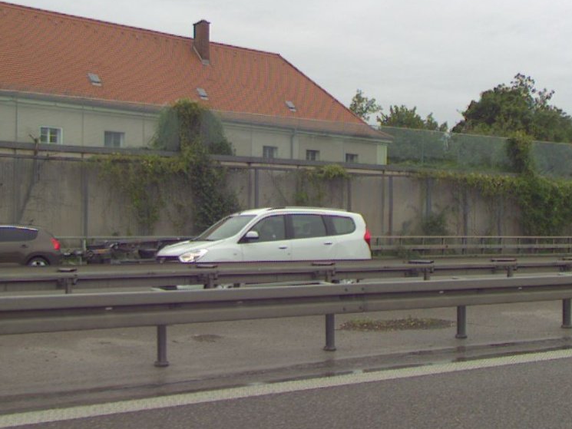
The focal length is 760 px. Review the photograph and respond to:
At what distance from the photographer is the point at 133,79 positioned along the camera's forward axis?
38201 mm

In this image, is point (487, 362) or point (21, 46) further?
point (21, 46)

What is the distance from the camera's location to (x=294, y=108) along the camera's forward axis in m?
44.7

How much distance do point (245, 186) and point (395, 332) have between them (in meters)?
23.7

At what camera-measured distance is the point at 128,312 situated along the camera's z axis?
21.6ft

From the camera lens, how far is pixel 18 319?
606 centimetres

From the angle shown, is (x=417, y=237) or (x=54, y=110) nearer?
(x=417, y=237)

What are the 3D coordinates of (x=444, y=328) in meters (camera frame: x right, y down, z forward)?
(1.94, 1.35, 9.45)

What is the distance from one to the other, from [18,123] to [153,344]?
2734 cm

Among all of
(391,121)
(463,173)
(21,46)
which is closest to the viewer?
(21,46)

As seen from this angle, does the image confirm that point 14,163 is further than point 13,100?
No

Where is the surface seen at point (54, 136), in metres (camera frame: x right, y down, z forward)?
(-10.56, -3.40, 33.75)

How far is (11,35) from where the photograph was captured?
3549 cm

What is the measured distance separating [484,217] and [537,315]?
29.9 m

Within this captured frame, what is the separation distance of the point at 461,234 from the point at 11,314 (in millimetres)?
34655

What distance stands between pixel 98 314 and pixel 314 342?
2.65 metres

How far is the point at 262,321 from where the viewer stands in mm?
9429

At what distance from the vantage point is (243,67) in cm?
4496

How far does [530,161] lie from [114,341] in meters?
37.6

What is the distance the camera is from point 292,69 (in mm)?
48194

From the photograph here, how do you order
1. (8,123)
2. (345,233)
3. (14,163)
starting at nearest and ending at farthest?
1. (345,233)
2. (14,163)
3. (8,123)

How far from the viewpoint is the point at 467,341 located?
843cm

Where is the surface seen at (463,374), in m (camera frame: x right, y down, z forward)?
(1.57, 1.37, 6.88)
